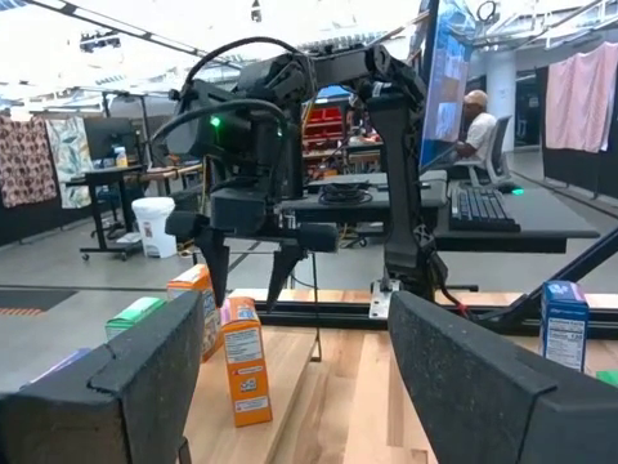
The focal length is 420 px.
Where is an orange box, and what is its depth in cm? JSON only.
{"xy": [240, 320], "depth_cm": 43.8}
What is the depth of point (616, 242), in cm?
59.3
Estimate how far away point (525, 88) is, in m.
5.076
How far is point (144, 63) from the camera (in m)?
5.336
